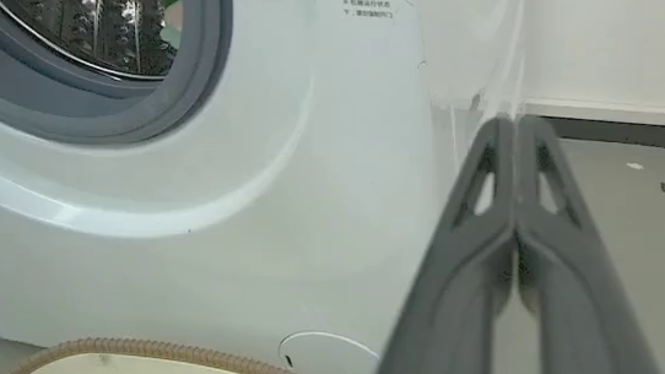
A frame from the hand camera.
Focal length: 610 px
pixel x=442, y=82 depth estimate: 402 millimetres
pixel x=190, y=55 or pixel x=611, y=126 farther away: pixel x=611, y=126
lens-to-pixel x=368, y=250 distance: 486 millimetres
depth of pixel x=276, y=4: 398 millimetres
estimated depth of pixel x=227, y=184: 524 millimetres
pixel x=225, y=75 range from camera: 457 millimetres
